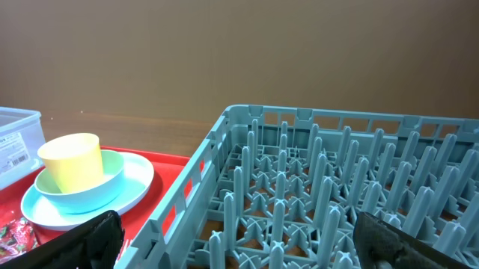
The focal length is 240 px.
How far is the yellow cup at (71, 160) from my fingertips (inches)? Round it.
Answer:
Roughly 12 in.
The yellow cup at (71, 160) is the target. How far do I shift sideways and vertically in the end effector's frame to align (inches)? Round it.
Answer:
Left 9 in, down 4 in.
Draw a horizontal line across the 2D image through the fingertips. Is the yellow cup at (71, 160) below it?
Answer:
No.
